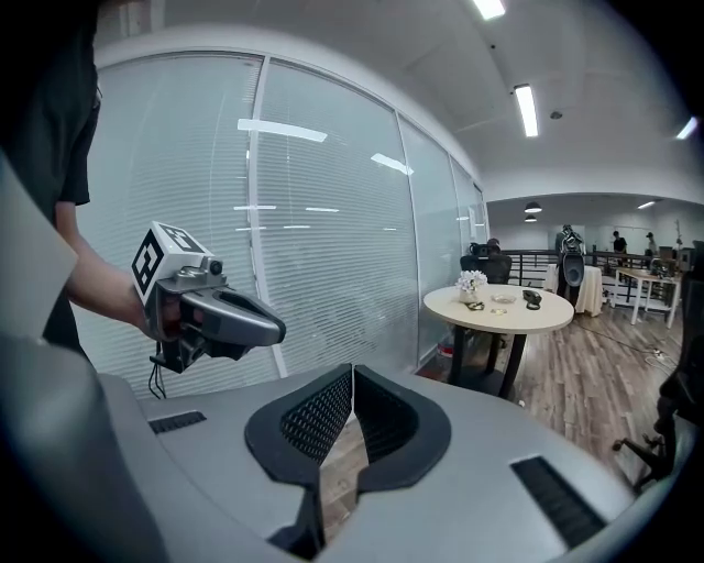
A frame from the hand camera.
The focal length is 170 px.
- I want to know how far the spot at pixel <245, 273> is from the camera. Give it in centimetres.
- Approx. 57.0 cm
- Could you estimate how much farther the spot at pixel <487, 209> is from the camera than the spot at pixel <255, 216>? Give it in centimetres.
- Approx. 261.8 cm
- How far is the spot at pixel <360, 275> from me, looking through this camera? Give it in centimetres.
- Approx. 90.4 cm
- Which sits in front relative to the camera, the spot at pixel <464, 258> or the spot at pixel <228, 290>?
- The spot at pixel <228, 290>
- How far is the spot at pixel <464, 258> located from the spot at pixel <442, 170>? Give it in centimetres.
- Approx. 103.6 cm
